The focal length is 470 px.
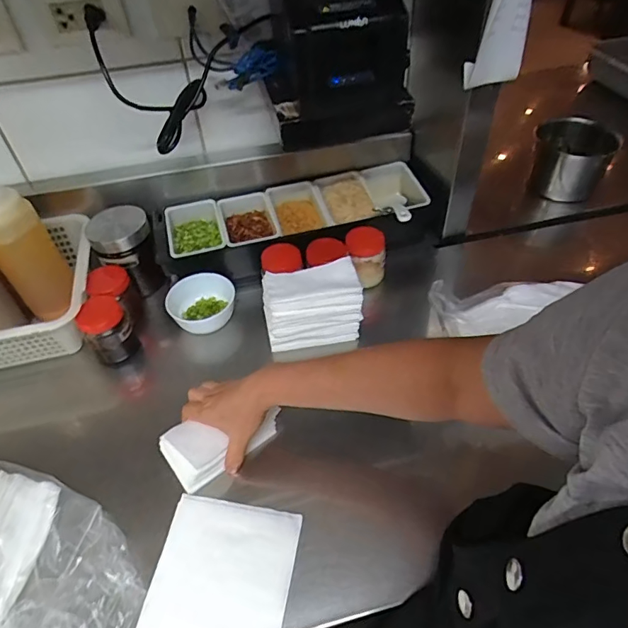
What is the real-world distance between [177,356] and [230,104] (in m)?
0.44

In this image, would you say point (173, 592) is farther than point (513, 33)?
No

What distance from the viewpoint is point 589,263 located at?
96.8cm

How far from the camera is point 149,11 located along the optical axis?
0.65 meters

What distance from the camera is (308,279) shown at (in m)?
0.67

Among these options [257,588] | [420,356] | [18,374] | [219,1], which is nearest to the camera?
[420,356]

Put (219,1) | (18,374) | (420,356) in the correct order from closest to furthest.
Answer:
(420,356) < (219,1) < (18,374)

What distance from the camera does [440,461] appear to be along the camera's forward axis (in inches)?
25.67

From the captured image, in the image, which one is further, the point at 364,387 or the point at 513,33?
the point at 513,33

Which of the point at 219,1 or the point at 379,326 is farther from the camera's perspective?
the point at 379,326

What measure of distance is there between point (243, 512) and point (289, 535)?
0.06 metres

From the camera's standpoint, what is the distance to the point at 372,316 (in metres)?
0.86

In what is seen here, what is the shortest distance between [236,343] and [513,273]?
0.57 m

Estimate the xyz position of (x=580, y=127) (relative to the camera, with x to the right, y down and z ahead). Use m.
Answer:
(0.586, -0.412, 1.031)

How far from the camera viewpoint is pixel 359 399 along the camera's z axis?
0.49 metres

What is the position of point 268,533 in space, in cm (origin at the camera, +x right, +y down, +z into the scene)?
(-5.1, 24.7, 53.5)

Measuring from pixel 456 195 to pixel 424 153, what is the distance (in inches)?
8.02

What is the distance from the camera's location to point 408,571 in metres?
0.51

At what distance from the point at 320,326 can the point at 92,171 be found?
48.0cm

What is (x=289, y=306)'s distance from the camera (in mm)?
652

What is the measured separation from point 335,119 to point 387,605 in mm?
583

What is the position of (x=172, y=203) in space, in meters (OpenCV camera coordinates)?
(-0.250, -0.195, 0.829)

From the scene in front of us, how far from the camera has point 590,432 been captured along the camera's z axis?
0.749 feet
